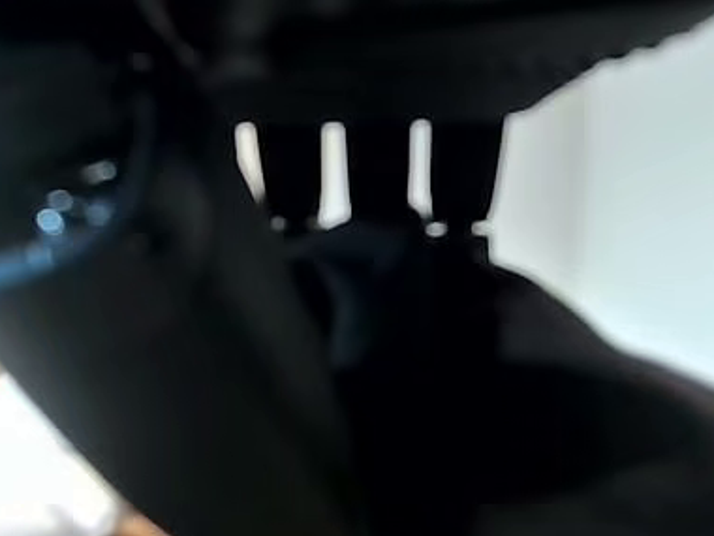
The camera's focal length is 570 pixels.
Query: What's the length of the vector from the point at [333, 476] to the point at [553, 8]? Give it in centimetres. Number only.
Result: 6.7
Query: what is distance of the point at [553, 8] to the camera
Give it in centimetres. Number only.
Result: 6.3
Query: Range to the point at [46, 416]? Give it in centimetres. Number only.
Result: 7.2
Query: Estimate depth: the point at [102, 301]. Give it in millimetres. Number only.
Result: 62
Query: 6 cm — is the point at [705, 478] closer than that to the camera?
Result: No.
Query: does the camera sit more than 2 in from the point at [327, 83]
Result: Yes.
